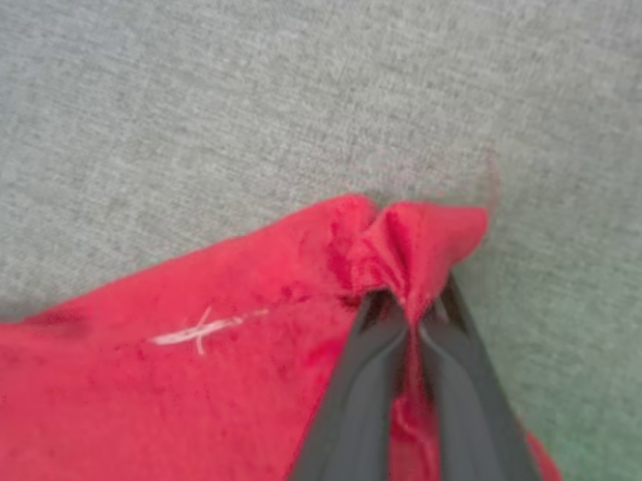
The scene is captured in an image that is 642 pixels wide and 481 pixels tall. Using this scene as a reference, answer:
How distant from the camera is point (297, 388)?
100 mm

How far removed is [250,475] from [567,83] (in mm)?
112

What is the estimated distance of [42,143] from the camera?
0.12m

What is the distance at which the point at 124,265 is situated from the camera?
0.12 meters

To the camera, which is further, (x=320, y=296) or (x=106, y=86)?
(x=106, y=86)

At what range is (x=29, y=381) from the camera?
0.383ft

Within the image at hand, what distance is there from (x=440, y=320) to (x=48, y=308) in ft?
0.31

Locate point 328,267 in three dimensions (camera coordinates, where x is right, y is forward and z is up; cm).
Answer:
(0.2, 9.7, -0.6)

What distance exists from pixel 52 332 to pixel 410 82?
10.0cm

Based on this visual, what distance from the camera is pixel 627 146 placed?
87 millimetres

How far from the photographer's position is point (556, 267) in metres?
0.09

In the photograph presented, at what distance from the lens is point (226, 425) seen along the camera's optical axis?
10.4 centimetres

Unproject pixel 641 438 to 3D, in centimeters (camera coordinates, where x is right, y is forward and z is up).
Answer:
(6.8, 8.4, -4.3)

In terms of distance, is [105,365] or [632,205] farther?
[105,365]

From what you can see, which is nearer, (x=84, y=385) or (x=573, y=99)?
(x=573, y=99)

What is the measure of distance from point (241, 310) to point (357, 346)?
3.6cm

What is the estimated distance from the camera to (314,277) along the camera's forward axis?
0.320 feet

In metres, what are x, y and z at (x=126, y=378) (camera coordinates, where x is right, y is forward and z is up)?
(-0.043, 0.111, -0.031)

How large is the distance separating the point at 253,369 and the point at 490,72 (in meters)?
0.09

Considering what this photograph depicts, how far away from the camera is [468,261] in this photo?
0.10 m

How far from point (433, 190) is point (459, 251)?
0.051 feet
